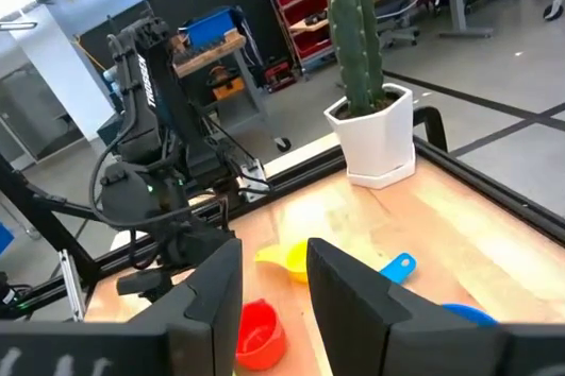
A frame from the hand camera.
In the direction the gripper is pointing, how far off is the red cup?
24.4 centimeters
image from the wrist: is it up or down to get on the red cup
Down
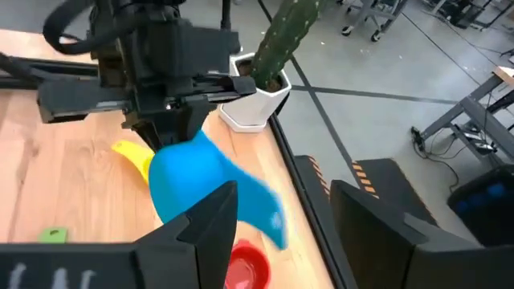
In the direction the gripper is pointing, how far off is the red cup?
23.6 centimeters
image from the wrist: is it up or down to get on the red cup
Down
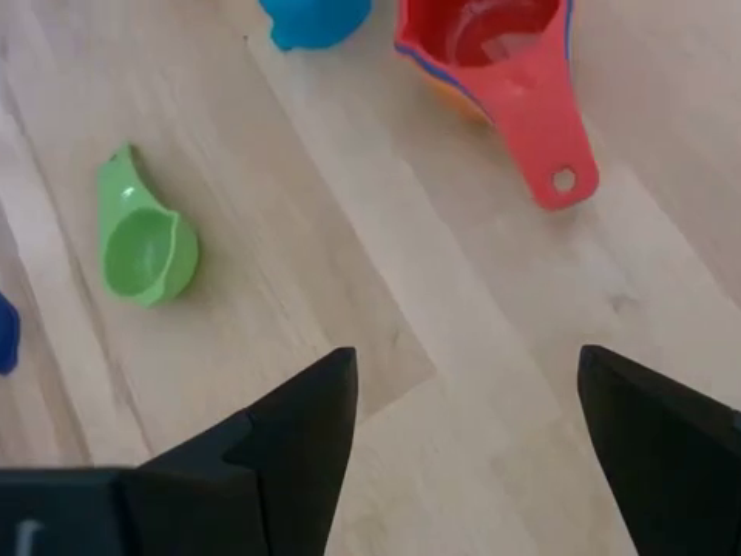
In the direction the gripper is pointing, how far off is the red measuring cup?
20.5 centimeters
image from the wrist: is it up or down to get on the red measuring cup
Up
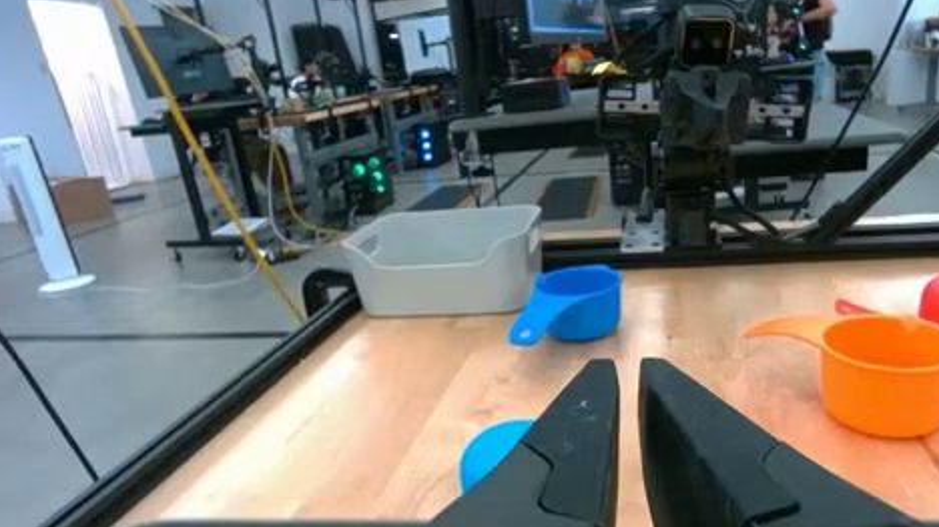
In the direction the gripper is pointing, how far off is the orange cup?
24.3 centimeters
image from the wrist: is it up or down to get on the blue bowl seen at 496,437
Down
